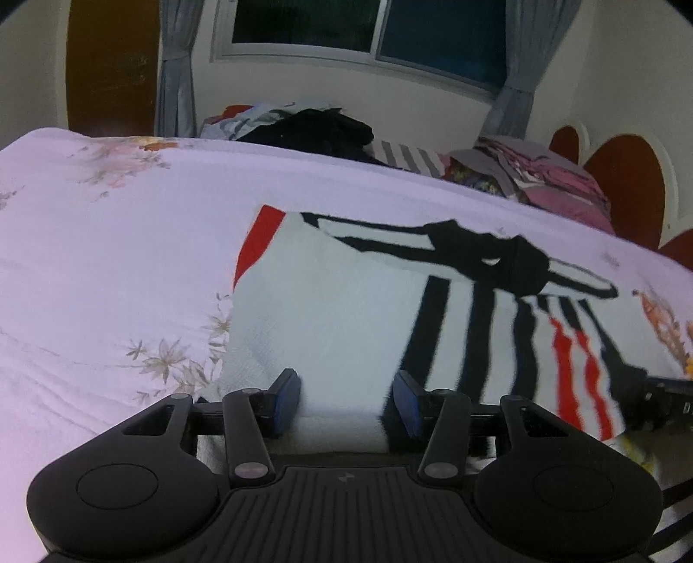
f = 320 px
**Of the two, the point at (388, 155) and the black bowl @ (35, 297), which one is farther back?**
Black bowl not visible

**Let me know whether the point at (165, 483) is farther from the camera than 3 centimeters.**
Yep

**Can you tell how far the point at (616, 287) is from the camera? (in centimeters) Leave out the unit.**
31.6

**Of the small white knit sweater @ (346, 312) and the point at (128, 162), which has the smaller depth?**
small white knit sweater @ (346, 312)

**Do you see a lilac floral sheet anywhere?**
Yep

